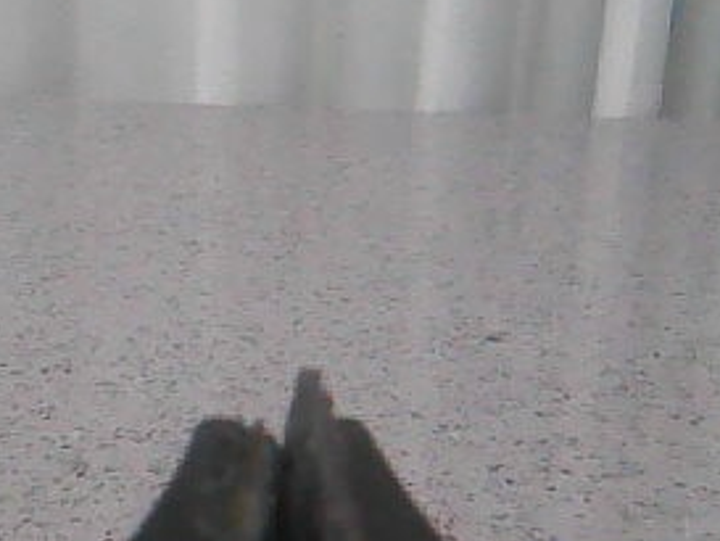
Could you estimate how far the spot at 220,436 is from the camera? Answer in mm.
Looks like 117 millimetres.
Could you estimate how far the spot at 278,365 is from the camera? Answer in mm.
Looks like 407 millimetres.
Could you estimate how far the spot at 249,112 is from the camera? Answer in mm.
Looks like 735 millimetres.
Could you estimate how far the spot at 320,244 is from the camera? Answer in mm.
Looks like 521 millimetres.
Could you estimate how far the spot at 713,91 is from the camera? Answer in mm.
Looks like 789 millimetres.
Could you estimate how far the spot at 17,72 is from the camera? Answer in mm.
Looks like 732 millimetres.
